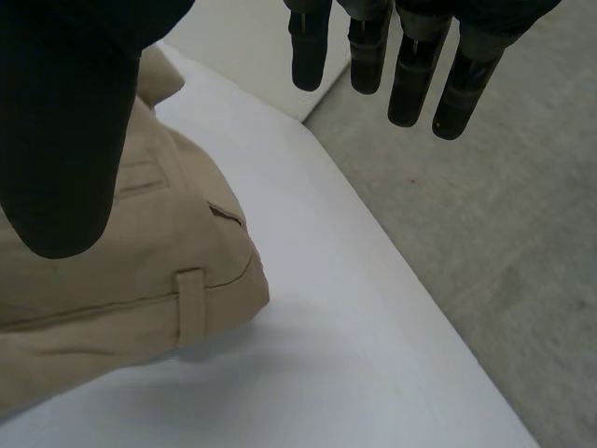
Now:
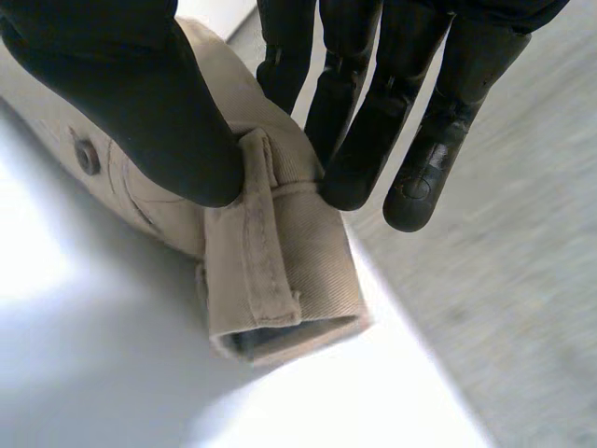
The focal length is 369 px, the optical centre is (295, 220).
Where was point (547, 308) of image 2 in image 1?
out of view
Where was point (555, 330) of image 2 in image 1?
out of view
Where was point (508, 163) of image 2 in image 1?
out of view
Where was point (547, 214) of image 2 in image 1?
out of view
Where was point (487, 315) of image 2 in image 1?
out of view
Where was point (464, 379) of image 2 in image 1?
out of view
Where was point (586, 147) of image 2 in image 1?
out of view
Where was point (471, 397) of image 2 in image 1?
out of view
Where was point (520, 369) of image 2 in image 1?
out of view
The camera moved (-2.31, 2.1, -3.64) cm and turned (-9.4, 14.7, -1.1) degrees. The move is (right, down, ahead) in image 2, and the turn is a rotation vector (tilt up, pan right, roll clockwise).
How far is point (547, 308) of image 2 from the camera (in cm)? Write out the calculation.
Same point in image 1: out of view, so can't triangulate
Depth by eye ≈ 50.4 cm
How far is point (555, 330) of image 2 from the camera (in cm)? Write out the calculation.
Same point in image 1: out of view, so can't triangulate
Depth by eye ≈ 49.6 cm
